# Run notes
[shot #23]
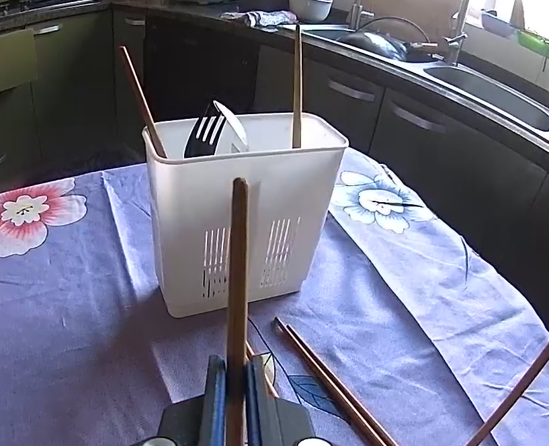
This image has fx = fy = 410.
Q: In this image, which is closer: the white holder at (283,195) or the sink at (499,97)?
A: The white holder.
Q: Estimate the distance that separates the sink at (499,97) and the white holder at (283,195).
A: Approximately 107.6 centimeters.
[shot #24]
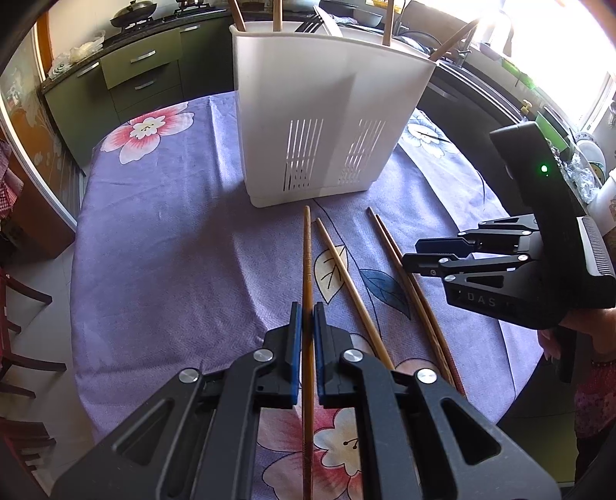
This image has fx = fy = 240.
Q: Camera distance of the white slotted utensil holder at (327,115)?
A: Approximately 14.1 centimeters.
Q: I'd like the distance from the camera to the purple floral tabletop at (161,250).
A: Approximately 18.6 centimeters.
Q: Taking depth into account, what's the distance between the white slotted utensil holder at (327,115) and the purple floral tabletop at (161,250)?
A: Approximately 17.7 centimeters.
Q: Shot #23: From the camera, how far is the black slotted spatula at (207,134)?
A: Approximately 30.3 centimeters.
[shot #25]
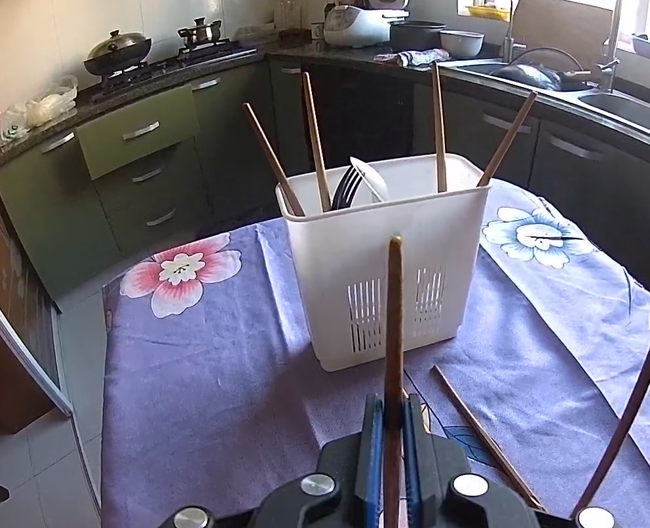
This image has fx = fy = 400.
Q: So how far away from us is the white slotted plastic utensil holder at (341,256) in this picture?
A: Approximately 26.5 centimeters.
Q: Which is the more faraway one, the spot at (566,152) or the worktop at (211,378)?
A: The spot at (566,152).
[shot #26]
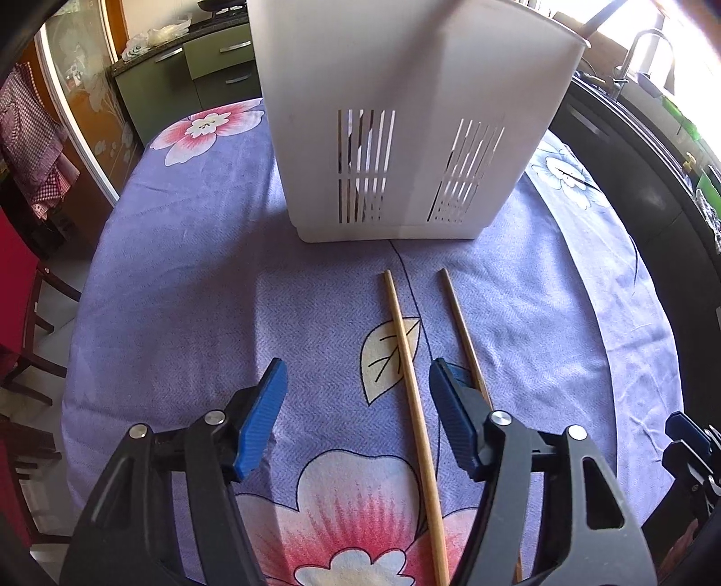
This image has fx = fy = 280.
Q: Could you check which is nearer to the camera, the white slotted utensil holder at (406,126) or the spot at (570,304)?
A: The white slotted utensil holder at (406,126).
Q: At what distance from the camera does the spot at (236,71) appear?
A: Approximately 99.1 centimeters.
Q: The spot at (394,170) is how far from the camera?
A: Approximately 12.6 centimeters.
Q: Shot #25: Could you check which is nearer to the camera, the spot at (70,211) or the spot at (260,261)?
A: The spot at (260,261).
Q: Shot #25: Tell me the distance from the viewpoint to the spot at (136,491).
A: Approximately 26.3 centimeters.
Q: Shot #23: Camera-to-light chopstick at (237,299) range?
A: Approximately 12.9 centimeters.
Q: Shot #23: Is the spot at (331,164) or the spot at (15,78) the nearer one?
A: The spot at (331,164).
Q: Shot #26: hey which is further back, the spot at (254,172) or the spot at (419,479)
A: The spot at (254,172).
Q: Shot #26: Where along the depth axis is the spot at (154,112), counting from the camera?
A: Approximately 93.1 centimeters.
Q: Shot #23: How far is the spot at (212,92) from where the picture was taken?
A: Approximately 131.5 centimeters.
